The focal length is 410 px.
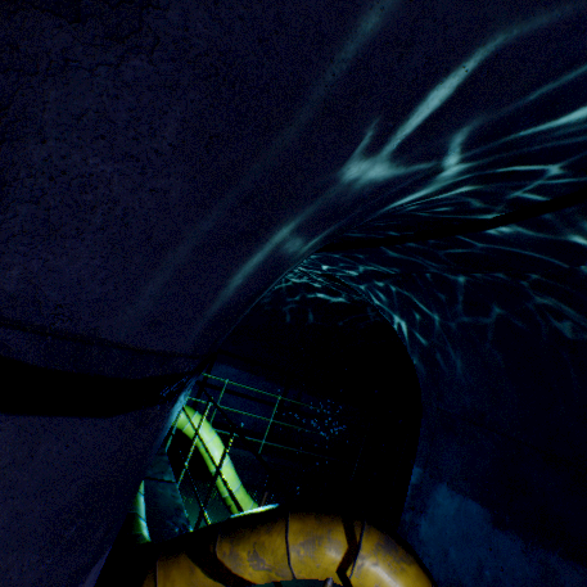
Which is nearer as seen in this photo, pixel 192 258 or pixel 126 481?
pixel 192 258

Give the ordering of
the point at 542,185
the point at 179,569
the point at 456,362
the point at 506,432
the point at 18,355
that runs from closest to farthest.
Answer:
the point at 18,355
the point at 542,185
the point at 179,569
the point at 506,432
the point at 456,362

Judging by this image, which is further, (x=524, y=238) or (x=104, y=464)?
(x=524, y=238)

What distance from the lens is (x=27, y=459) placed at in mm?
1138

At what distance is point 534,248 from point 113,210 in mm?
3224

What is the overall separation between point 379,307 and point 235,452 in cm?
430

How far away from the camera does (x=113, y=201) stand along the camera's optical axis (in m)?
0.95

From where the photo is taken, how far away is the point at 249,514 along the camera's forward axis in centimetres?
301

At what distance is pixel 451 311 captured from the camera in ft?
18.4

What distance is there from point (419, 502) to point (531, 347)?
10.0ft

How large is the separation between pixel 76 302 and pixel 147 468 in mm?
1147

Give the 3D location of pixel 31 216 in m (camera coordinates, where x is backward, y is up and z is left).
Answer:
(-0.87, 0.17, 0.55)

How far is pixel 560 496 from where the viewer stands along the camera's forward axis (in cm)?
460

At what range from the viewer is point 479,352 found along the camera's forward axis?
5.53 meters

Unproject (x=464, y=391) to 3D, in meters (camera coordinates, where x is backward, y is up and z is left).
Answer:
(-5.96, -1.37, -2.46)

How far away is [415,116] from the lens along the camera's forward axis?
49.1 inches

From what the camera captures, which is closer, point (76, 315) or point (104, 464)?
point (76, 315)

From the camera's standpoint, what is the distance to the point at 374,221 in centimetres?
356

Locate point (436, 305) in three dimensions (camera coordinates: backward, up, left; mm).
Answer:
(-5787, -138, -2029)

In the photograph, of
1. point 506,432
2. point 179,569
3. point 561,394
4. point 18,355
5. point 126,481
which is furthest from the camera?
point 506,432

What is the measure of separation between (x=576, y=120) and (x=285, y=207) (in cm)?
130

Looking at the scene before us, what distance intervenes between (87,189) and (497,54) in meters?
1.17

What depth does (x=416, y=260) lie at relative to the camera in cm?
462
